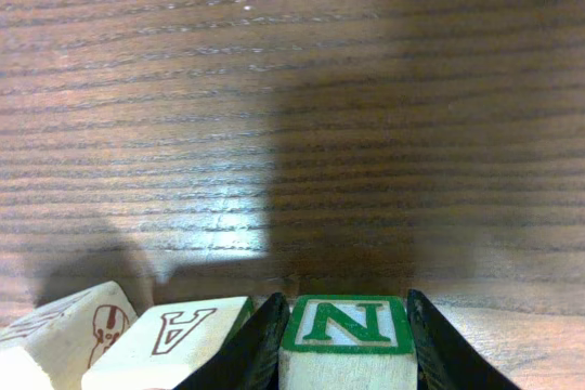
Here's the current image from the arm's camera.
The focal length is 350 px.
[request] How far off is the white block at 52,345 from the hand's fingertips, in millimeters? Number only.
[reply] 69
